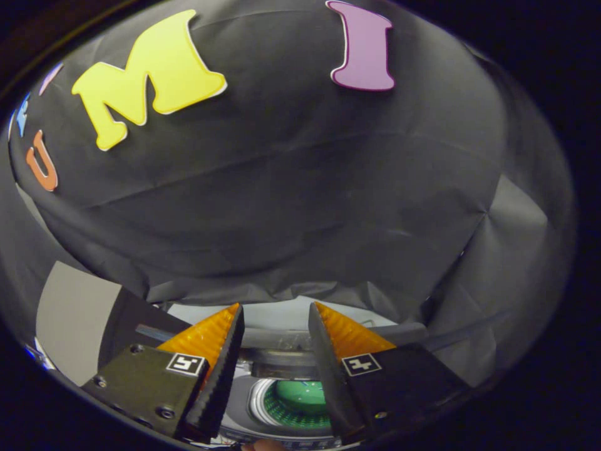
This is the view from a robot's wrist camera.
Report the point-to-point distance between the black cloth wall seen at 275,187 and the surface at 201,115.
About 26.0 cm.

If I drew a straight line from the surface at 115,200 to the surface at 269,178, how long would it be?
About 49.6 cm.

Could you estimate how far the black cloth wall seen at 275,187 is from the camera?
About 47.8 cm.

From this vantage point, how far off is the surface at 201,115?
About 28.6 cm.

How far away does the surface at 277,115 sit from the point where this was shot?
About 32.1 cm.

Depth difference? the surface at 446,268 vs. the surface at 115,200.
About 9.5 cm.

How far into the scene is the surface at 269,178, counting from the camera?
About 45.0 cm.

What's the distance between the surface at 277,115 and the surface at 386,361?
About 40.6 cm.

